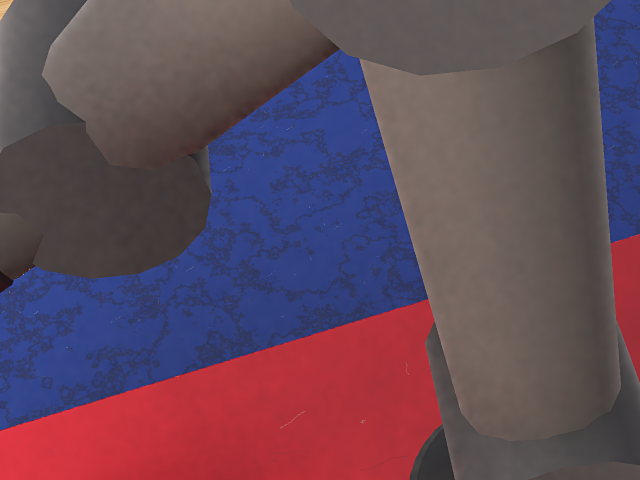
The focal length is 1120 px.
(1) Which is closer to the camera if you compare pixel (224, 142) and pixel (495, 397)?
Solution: Pixel (495, 397).
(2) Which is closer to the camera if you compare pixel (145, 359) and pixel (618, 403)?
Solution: Pixel (618, 403).
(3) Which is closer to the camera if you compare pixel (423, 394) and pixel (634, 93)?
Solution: Pixel (423, 394).
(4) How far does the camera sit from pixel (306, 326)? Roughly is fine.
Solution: Approx. 6 feet.
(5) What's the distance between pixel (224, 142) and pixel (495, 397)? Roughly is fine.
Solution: Approx. 5 feet.
